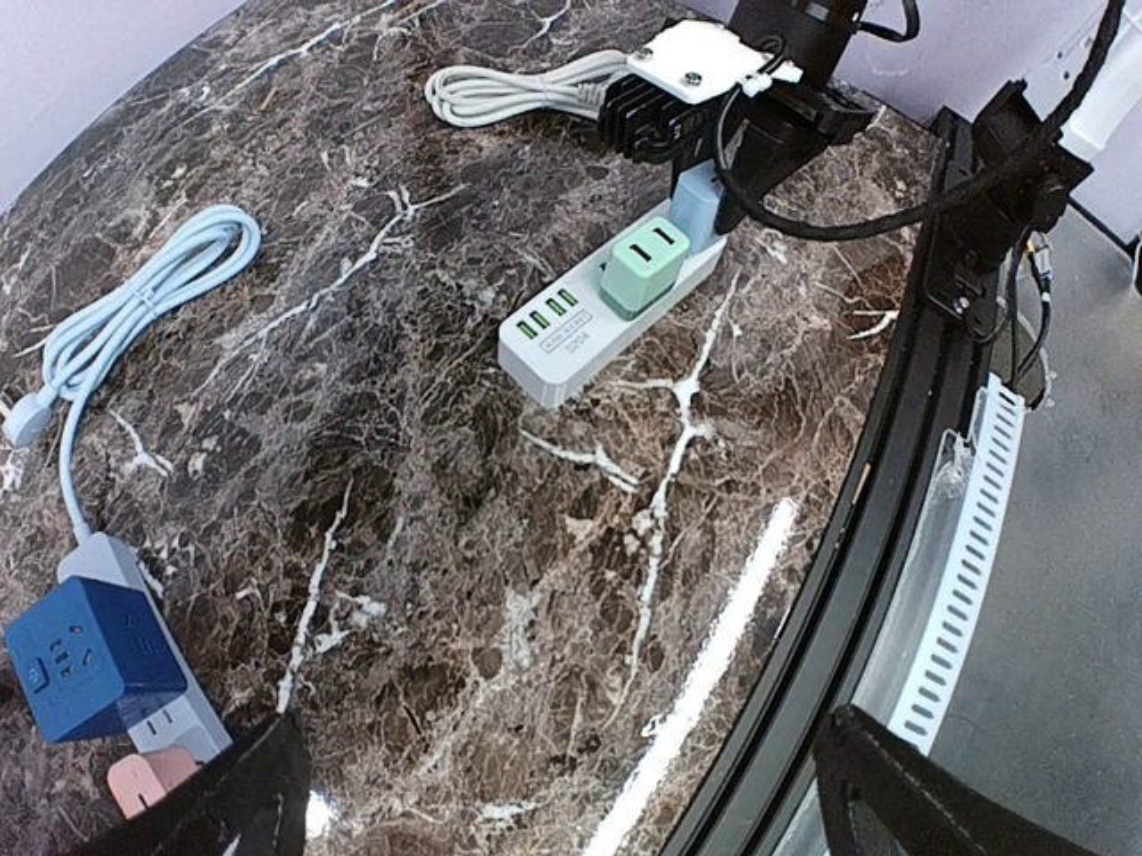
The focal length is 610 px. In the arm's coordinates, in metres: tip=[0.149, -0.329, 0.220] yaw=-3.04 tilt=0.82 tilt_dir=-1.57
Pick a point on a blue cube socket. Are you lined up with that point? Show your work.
Blue cube socket: at (93, 657)
Spot straight below the gripper: (524, 699)
Offset right in the picture ≈ -0.187 m
Offset up in the picture ≈ 0.004 m
Picture right, in the arm's axes = (cos(yaw), sin(yaw)) = (cos(-3.04), sin(-3.04)) = (-0.995, -0.101)
Picture up, in the arm's axes = (-sin(yaw), cos(yaw)) = (0.101, -0.995)
Move = offset right · picture right + offset up · picture up = -0.187 · (-0.995, -0.101) + 0.004 · (0.101, -0.995) = (0.186, 0.015) m
New position = tip + move = (0.149, -0.329) + (0.186, 0.015) = (0.335, -0.314) m
Length of the move = √(0.186² + 0.015²) = 0.187 m
Lined up (within 0.02 m)? 0.187 ≥ 0.02, so no
